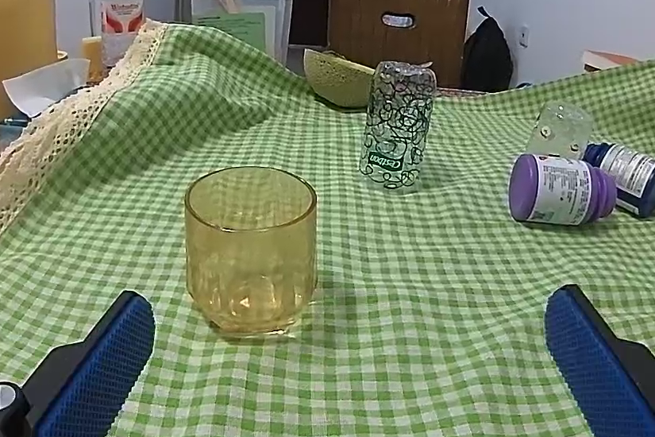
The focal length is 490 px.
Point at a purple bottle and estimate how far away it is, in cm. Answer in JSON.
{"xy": [557, 191], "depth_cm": 41.3}
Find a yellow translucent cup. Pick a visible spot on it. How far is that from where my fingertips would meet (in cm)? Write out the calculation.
Where the fingertips would meet: pixel (346, 284), depth ≈ 13.1 cm
Yellow translucent cup: pixel (271, 280), depth ≈ 26.2 cm
Forward = object depth - fingertip depth = 26.2 - 13.1 = 13.1 cm
Right of the fingertips ≈ -4.2 cm
Down from the fingertips ≈ 3.4 cm
Distance = √(forward² + right² + down²) = √(13.1² + (-4.2)² + 3.4²) = 14.2 cm
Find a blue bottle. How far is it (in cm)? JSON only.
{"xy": [641, 176], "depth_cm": 44.9}
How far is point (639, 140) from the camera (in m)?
0.676
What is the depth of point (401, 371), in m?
0.267
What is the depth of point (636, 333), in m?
0.297
